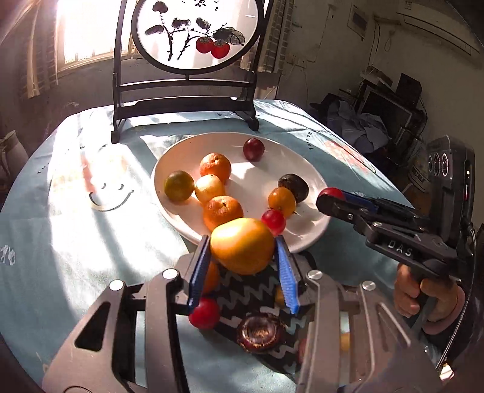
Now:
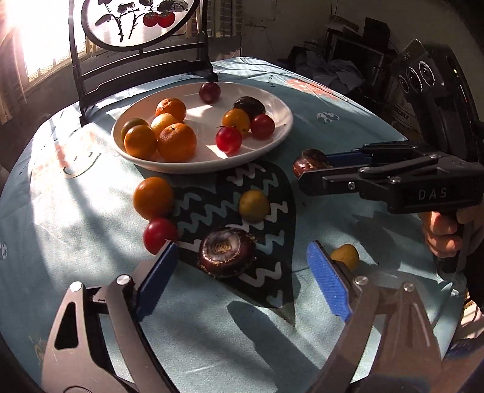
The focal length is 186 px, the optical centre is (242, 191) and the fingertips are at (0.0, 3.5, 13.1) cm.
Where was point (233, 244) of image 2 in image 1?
[269, 330]
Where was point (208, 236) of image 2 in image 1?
[248, 319]
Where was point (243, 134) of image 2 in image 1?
[286, 215]
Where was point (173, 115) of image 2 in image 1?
[220, 179]
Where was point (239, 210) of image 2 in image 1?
[274, 296]
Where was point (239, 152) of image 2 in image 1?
[281, 236]
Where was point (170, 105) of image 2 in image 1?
[217, 164]
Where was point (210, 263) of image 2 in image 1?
[250, 344]
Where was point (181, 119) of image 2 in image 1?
[226, 180]
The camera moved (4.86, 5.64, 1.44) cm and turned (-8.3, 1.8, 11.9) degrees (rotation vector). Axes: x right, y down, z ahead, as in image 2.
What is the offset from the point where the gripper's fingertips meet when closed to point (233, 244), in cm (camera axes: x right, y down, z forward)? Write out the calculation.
Same point in image 1: (269, 330)
Lens distortion: too large to triangulate
Estimated depth ≈ 12.8 cm
Right of the camera = (x − centre x) × depth / focal length = (233 − 242) × 12.8 / 186 = -0.6 cm
Down from the camera = (y − centre y) × depth / focal length = (244 − 191) × 12.8 / 186 = 3.6 cm
From the fingertips = (right, down, depth) − fingertips = (-0.6, 3.6, 12.8) − (0.0, 3.5, 13.1) = (-0.6, 0.1, -0.3) cm
Between the fingers? yes
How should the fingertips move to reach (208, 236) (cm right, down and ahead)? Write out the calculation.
Same point in image 1: (248, 319)
Lens distortion: too large to triangulate
Estimated depth ≈ 13.8 cm
Right of the camera = (x − centre x) × depth / focal length = (208 − 242) × 13.8 / 186 = -2.5 cm
Down from the camera = (y − centre y) × depth / focal length = (236 − 191) × 13.8 / 186 = 3.3 cm
From the fingertips = (right, down, depth) − fingertips = (-2.5, 3.3, 13.8) − (0.0, 3.5, 13.1) = (-2.5, -0.2, 0.7) cm
Between the fingers? maybe
